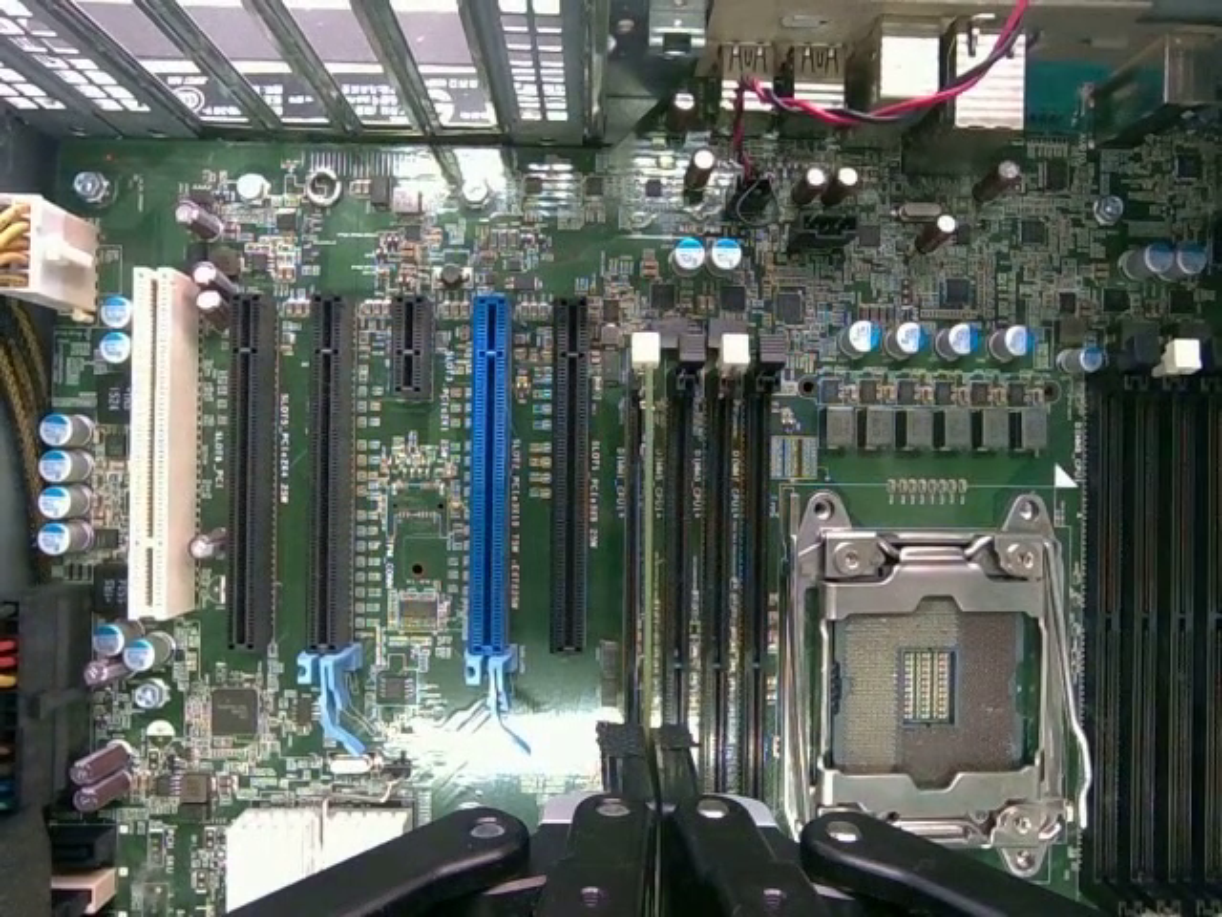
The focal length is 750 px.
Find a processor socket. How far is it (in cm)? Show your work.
Pixel: (927, 669)
Endpoints: (781, 680), (1072, 685)
Apparent size = √((1072 - 781)² + (685 - 680)²) = 291 px
Actual size ≈ 7.9 cm
Distance from the camera = focal length × actual size / apparent size = 750 × 7.9 / 291 = 20.4 cm
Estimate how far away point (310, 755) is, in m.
0.197
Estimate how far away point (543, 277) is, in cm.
20.0
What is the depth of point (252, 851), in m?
0.187
